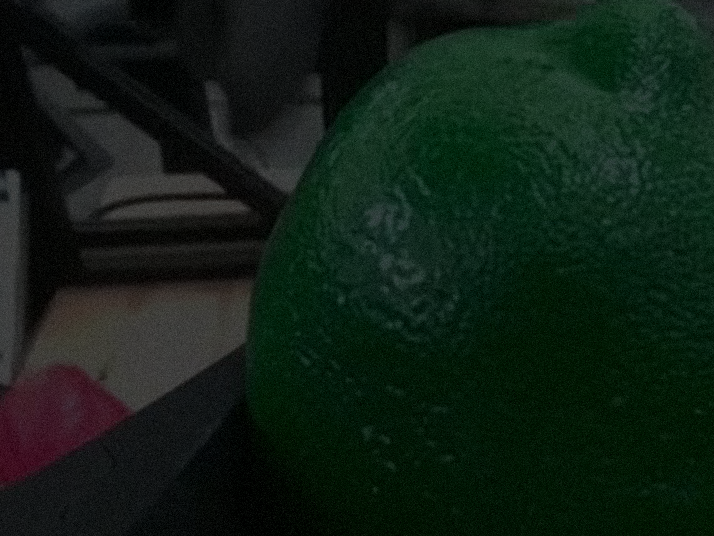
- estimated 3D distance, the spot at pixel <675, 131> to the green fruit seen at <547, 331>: 2.3 cm
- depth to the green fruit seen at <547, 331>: 7.1 cm
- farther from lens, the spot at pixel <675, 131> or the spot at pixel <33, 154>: the spot at pixel <33, 154>
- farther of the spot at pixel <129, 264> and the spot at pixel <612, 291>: the spot at pixel <129, 264>
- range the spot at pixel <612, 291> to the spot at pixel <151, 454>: 4.3 cm
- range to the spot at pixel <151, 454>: 7.5 cm
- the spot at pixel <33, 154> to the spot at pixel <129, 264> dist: 11.6 cm
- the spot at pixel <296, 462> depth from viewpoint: 8.2 cm
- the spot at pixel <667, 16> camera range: 8.0 cm
